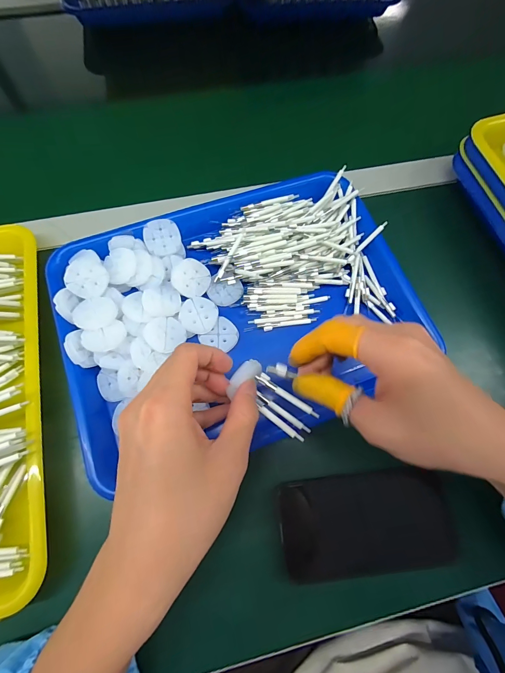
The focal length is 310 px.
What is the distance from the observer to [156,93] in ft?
1.958

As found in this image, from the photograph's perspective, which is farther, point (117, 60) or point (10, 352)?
point (117, 60)

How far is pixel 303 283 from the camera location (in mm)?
320

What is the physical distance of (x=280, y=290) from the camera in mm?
318

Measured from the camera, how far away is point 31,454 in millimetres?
246

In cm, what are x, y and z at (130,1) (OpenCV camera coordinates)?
(-16.9, -46.5, 43.6)

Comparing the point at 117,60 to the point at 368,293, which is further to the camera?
the point at 117,60

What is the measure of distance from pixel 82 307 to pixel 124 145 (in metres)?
0.624

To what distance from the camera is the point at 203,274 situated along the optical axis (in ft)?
1.013

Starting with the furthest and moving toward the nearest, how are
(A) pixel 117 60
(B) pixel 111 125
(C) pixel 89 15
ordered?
(B) pixel 111 125, (A) pixel 117 60, (C) pixel 89 15

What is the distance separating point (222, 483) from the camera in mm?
187

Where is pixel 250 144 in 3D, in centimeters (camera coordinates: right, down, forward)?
(-0.4, -45.3, 74.0)

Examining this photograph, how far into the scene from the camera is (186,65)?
0.563m

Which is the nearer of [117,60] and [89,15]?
[89,15]

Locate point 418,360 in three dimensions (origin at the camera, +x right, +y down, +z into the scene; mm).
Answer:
(92, 13, 173)

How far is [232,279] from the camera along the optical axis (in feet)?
1.034

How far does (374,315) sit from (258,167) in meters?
0.614

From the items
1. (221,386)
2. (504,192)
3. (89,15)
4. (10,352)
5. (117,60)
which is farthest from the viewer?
(117,60)

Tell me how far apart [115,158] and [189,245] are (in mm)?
572

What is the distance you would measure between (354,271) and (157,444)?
0.260 meters

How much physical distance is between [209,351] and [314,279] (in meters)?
0.156

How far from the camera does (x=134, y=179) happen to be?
77.2 cm

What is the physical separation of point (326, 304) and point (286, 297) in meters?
0.044
